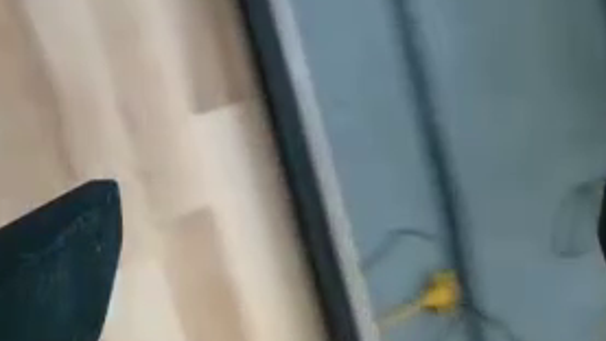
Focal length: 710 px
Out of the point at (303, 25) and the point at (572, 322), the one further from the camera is the point at (572, 322).
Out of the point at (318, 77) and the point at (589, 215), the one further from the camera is the point at (589, 215).
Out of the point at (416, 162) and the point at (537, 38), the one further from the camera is the point at (537, 38).
